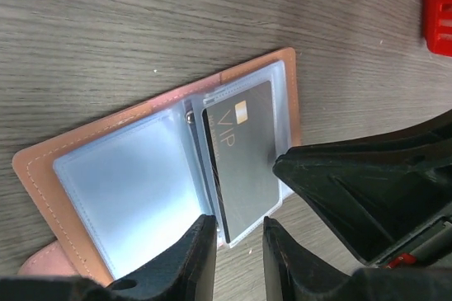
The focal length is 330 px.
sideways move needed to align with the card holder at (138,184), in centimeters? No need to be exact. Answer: Left 5 centimeters.
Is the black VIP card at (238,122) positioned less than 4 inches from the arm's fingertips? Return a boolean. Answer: True
